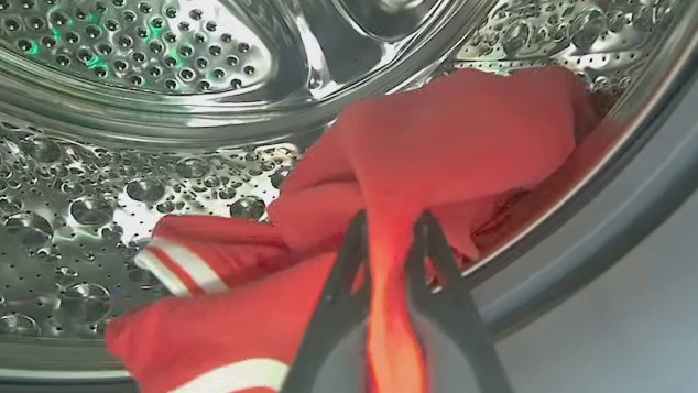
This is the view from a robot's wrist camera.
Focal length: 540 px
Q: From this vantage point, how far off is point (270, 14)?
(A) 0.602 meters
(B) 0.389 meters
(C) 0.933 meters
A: B
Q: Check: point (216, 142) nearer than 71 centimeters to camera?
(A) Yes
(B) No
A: A
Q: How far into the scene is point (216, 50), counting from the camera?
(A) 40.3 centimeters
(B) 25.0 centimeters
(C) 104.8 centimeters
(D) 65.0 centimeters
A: A
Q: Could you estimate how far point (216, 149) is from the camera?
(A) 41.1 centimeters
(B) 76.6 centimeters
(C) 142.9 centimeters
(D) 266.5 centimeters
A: A
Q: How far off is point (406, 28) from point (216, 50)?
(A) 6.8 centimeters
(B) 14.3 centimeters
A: B
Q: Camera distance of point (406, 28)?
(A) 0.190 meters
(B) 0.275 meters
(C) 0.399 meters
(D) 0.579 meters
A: C
